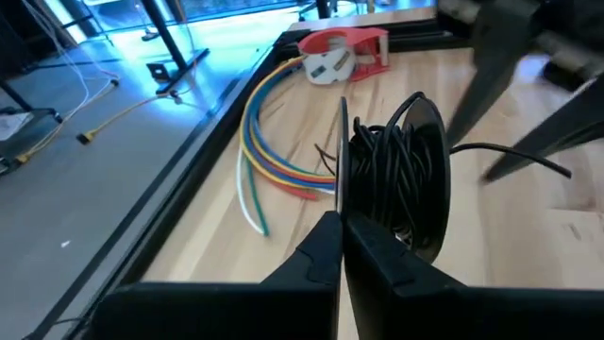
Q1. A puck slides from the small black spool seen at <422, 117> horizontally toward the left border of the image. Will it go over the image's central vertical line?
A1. Yes

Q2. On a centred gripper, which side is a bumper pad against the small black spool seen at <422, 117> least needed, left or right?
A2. Left

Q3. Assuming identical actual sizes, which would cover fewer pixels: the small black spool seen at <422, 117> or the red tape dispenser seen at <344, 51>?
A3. The red tape dispenser

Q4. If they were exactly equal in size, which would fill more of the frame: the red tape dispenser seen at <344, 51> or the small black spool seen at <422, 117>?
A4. The small black spool

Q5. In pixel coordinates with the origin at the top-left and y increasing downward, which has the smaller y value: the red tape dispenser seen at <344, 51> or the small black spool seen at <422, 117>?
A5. The red tape dispenser

